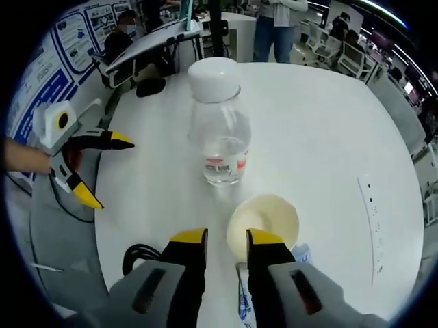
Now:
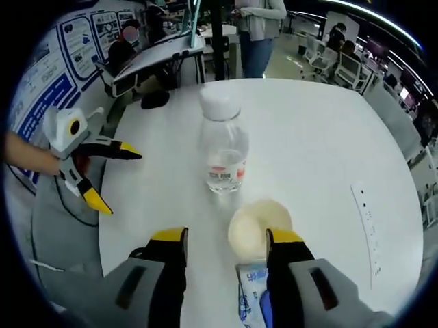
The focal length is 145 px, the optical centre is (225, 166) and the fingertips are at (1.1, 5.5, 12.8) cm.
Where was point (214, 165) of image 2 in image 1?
[210, 156]
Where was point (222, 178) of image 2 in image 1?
[220, 171]
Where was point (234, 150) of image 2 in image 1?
[233, 138]
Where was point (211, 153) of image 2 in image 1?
[206, 141]
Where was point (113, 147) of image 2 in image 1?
[104, 137]
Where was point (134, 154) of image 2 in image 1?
[126, 143]
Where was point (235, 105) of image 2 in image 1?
[233, 84]
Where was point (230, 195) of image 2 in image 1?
[231, 187]
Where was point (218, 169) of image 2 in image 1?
[215, 161]
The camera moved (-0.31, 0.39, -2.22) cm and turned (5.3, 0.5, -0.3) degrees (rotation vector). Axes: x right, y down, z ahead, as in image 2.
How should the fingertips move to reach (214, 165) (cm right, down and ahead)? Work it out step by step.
Same point in image 1: (210, 156)
Lens distortion: small
Without the rotation = (210, 156) rotated by (-5.3, -0.5, 0.3) degrees = (209, 169)
Shift in x = 209 - 214 = -5 px, too small to triangulate
Depth by eye ≈ 14.7 cm
Right of the camera = (x - centre x) × depth / focal length = (214 - 225) × 14.7 / 145 = -1.1 cm
Down from the camera = (y - centre y) × depth / focal length = (165 - 166) × 14.7 / 145 = -0.1 cm
From the fingertips = (right, down, depth) - fingertips = (-1.1, -0.1, 14.7) - (1.1, 5.5, 12.8) = (-2.2, -5.6, 1.9) cm
Between the fingers? no
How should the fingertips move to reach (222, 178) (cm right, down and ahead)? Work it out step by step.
Same point in image 1: (220, 171)
Lens distortion: small
Without the rotation = (220, 171) rotated by (-5.3, -0.5, 0.3) degrees = (219, 184)
Shift in y = 184 - 178 = 6 px, too small to triangulate
Depth by eye ≈ 16.9 cm
Right of the camera = (x - centre x) × depth / focal length = (222 - 225) × 16.9 / 145 = -0.3 cm
Down from the camera = (y - centre y) × depth / focal length = (178 - 166) × 16.9 / 145 = 1.4 cm
From the fingertips = (right, down, depth) - fingertips = (-0.3, 1.4, 16.9) - (1.1, 5.5, 12.8) = (-1.4, -4.1, 4.1) cm
Between the fingers? no
